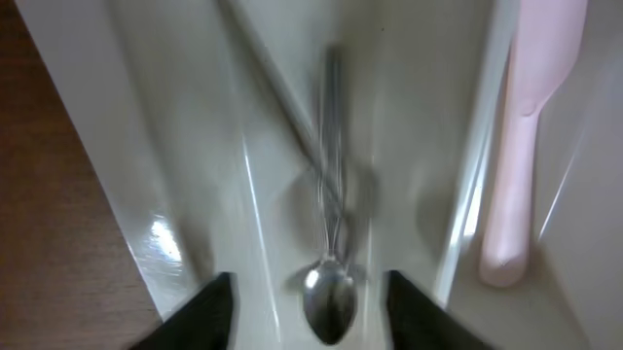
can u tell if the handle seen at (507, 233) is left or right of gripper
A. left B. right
B

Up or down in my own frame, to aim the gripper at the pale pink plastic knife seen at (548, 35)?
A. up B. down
A

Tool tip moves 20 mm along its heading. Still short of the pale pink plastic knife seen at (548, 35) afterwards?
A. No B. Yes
B

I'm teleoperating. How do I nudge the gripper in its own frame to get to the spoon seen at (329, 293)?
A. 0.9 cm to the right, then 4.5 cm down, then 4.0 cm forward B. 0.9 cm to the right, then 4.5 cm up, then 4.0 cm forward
A

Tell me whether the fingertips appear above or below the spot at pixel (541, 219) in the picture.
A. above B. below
B

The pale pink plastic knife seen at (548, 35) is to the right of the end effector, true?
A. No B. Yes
B

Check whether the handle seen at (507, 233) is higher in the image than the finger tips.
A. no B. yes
B

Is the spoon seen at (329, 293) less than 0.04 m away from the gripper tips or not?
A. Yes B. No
B

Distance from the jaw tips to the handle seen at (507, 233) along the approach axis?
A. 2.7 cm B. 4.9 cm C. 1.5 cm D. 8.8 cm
B

